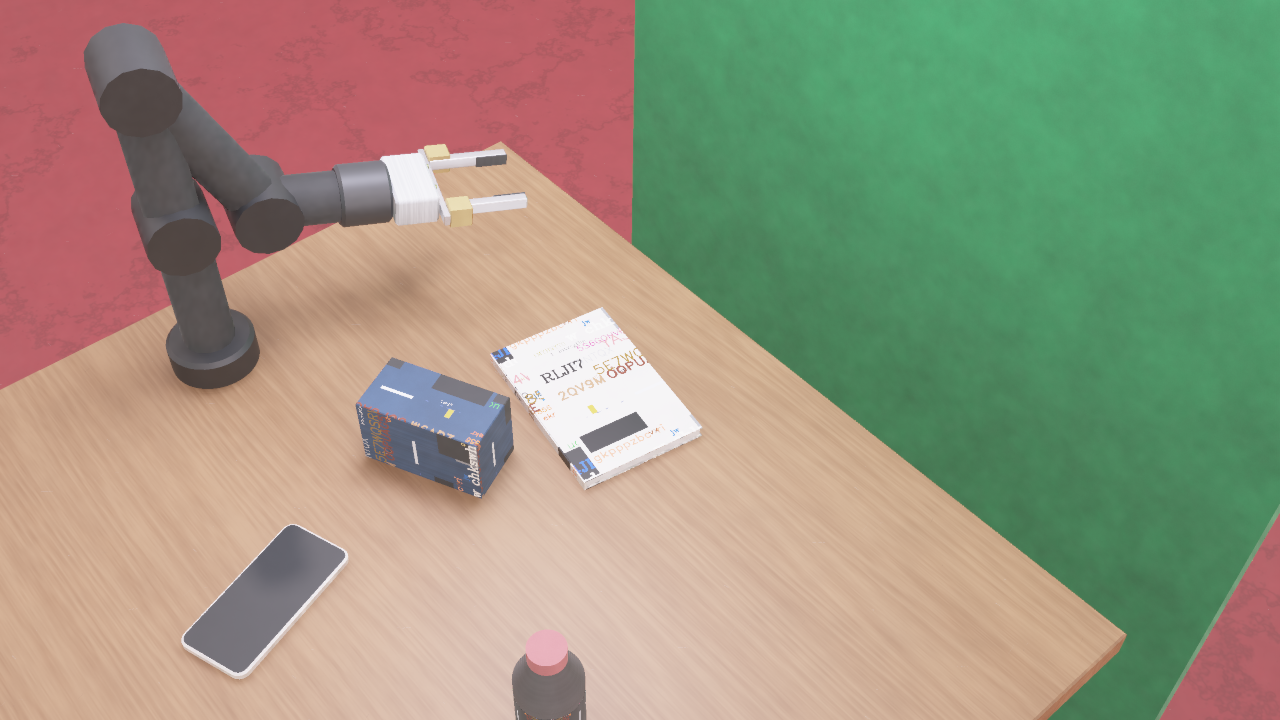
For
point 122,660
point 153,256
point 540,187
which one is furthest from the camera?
point 540,187

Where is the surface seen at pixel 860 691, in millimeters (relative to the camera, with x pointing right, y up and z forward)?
(177, -266, 1112)

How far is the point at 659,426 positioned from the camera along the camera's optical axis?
1284mm

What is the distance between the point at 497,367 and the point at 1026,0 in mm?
586

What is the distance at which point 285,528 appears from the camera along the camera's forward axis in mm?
1203

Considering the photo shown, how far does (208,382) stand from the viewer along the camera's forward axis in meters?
1.31

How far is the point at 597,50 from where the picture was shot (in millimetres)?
2967

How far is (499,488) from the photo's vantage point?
124.7 centimetres

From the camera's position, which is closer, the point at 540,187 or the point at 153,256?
the point at 153,256

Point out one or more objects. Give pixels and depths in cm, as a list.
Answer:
- book (595,397): 130.8 cm
- phone (265,601): 115.1 cm

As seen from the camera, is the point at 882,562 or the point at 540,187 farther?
the point at 540,187

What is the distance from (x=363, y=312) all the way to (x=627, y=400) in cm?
29.6

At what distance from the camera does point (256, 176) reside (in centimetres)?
123.2

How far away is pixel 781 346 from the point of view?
5.709 feet

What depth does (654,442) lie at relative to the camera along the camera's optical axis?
1.27 metres

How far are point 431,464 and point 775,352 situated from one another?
643 mm

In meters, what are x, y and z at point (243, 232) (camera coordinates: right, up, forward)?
(-0.358, 0.115, 1.250)

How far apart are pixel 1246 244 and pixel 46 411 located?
107.8 centimetres
